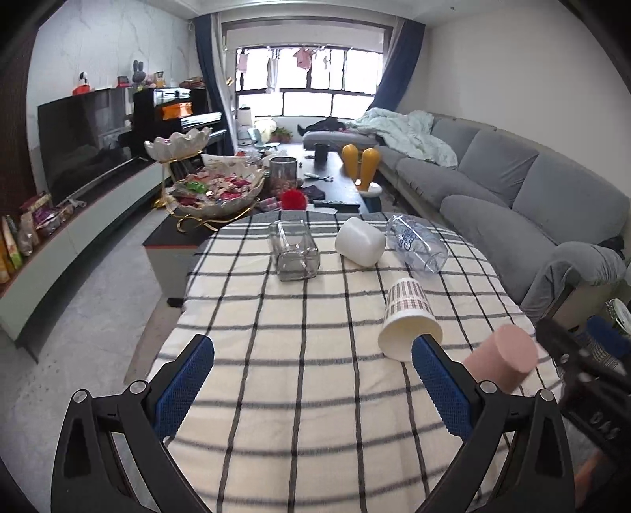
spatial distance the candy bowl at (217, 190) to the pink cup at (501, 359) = 0.734 m
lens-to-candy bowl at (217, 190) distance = 0.650 m
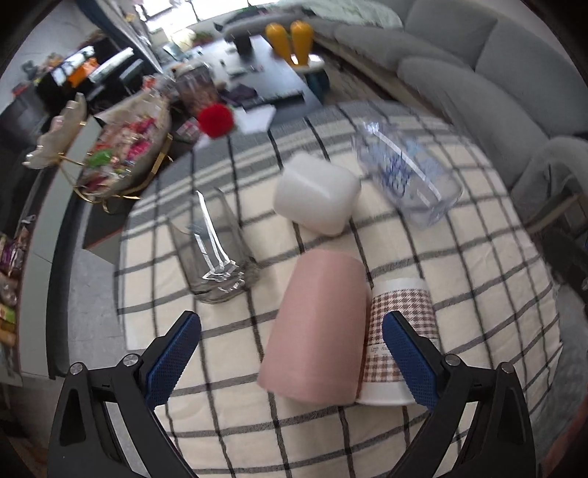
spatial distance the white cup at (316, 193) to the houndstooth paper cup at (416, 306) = 0.122 m
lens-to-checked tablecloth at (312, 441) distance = 0.154 m
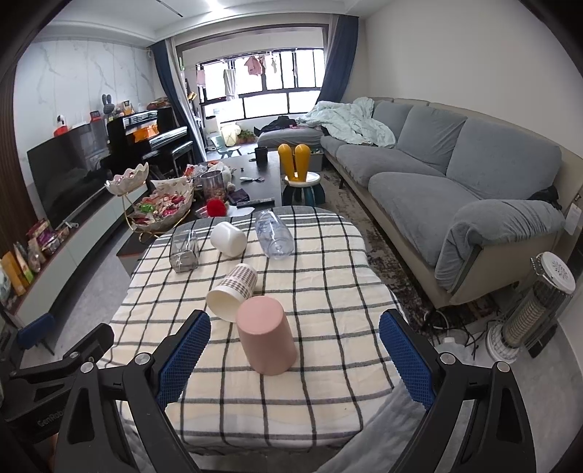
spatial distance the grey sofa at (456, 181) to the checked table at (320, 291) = 1.283 m
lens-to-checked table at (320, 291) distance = 0.413 m
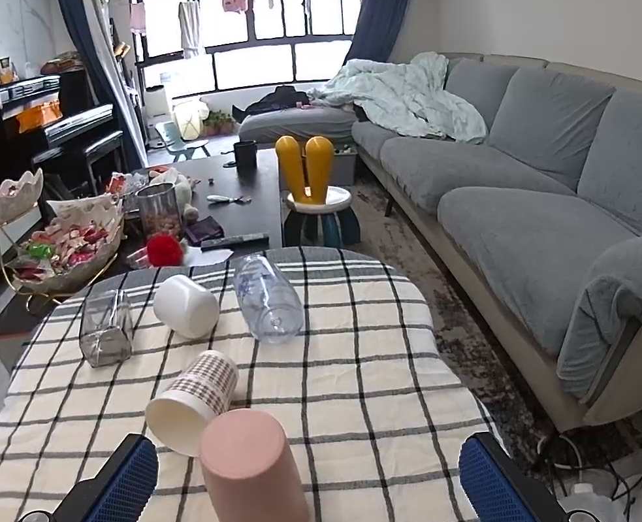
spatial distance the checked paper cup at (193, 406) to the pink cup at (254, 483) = 0.120 m
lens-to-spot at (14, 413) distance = 0.369 m
